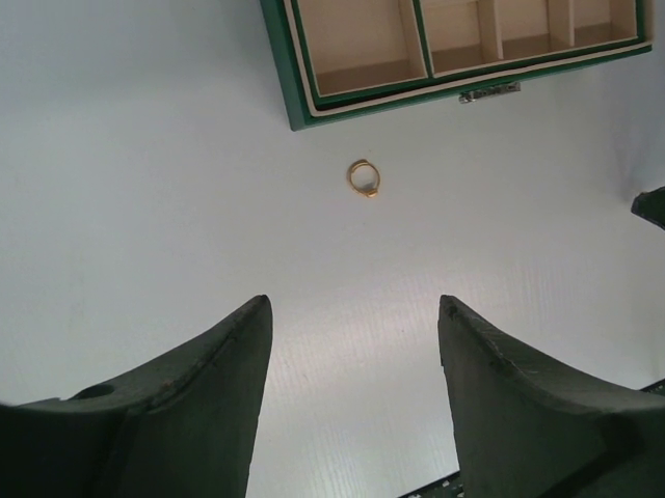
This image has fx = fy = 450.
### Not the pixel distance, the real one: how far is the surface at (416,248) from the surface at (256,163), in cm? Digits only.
12.7

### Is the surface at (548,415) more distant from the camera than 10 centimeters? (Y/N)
N

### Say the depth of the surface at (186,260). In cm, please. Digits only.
29.2

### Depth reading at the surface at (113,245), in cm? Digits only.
28.1

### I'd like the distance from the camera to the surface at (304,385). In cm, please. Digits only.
32.7

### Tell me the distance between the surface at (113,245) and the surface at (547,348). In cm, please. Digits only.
33.9

